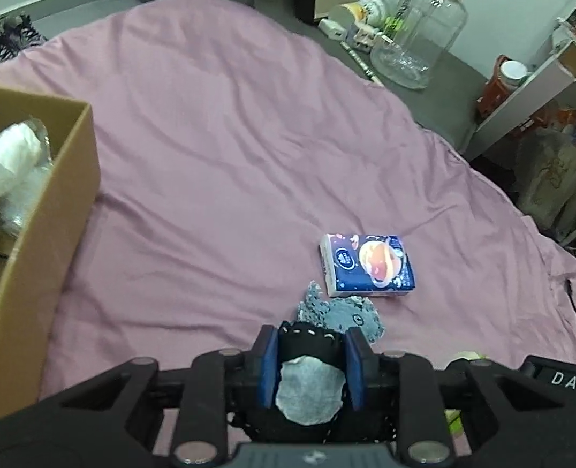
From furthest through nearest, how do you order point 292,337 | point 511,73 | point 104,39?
point 511,73, point 104,39, point 292,337

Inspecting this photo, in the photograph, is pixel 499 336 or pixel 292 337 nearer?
pixel 292 337

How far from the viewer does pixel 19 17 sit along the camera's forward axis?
0.86 meters

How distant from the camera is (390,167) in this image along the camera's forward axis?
432mm

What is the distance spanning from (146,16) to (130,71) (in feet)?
0.44

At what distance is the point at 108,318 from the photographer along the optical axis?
0.25 m

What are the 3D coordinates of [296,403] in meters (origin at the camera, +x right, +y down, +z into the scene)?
(0.002, 0.056, 0.124)

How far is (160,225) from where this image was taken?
0.994ft

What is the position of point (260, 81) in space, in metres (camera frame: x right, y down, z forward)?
(-0.034, -0.177, 0.441)

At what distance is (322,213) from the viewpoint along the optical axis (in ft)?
1.19

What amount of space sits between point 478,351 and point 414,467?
31.2 cm

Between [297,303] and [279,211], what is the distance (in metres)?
0.09

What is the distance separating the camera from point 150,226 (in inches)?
11.78

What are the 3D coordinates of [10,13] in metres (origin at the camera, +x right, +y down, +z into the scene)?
(-0.968, -0.754, 0.961)

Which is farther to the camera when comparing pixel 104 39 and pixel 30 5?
pixel 30 5

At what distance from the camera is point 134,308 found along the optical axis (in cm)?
25.7

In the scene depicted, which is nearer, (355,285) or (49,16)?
(355,285)

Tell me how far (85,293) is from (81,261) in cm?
2.7

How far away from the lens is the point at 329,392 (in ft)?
0.41

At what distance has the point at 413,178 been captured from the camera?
1.417 feet

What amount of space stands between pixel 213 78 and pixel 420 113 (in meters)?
0.35

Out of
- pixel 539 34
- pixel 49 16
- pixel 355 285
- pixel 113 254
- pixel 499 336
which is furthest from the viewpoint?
pixel 49 16

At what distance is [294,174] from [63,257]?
22.4 cm
